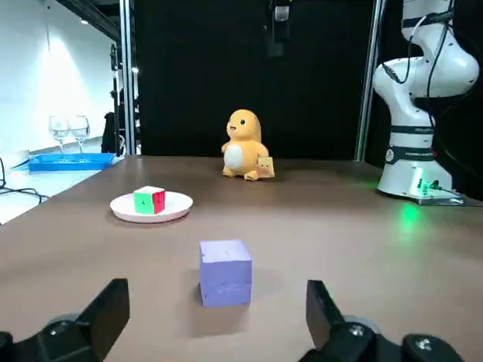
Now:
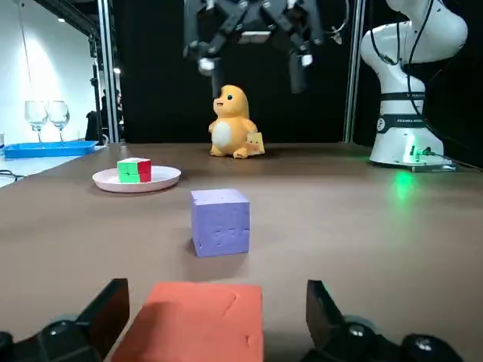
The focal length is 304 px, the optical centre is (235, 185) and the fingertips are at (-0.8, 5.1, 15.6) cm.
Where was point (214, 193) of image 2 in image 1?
[219, 245]
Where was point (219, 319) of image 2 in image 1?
out of view
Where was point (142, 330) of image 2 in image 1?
out of view
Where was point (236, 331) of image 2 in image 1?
out of view
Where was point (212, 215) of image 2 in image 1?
[217, 271]
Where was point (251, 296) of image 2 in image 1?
out of view
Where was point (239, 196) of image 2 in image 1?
[243, 251]
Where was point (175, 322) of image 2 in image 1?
out of view
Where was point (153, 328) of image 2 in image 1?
out of view
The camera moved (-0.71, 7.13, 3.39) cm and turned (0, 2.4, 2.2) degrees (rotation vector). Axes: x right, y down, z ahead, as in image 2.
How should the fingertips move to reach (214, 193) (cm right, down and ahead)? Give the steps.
Same point in image 1: (219, 245)
Lens distortion: small
Corrected for the turn = (219, 245) rotated by (0, -2.4, -2.2) degrees = (209, 246)
Shift in y = 246 - 193 = 53 px
Pixels from centre = 246 - 185 = 61 px
Depth = (focal length * move down - pixels from centre * move ahead) / shift = (304 * 7.13 - 61 * 3.39) / 53 = (2167.52 - 206.79) / 53 = 1960.73 / 53 = 37.0 cm
Right of the camera = (x - centre x) * depth / focal length = (214 - 235) * 37.0 / 304 = -2.6 cm
Down from the camera = (y - centre y) * depth / focal length = (193 - 185) * 37.0 / 304 = 1.0 cm
Offset = (right, down, depth) - fingertips = (-2.6, 1.0, 37.0) - (-0.8, 5.1, 15.6) = (-1.8, -4.1, 21.4) cm
Between the fingers? no
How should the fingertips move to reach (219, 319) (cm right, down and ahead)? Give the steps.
Same point in image 1: out of view, so can't triangulate
Estimated depth ≈ 14.5 cm
Right of the camera = (x - centre x) * depth / focal length = (219 - 235) * 14.5 / 304 = -0.8 cm
Down from the camera = (y - centre y) * depth / focal length = (319 - 185) * 14.5 / 304 = 6.4 cm
Offset = (right, down, depth) - fingertips = (-0.8, 6.4, 14.5) - (-0.8, 5.1, 15.6) = (0.0, 1.3, -1.1) cm
Between the fingers? maybe
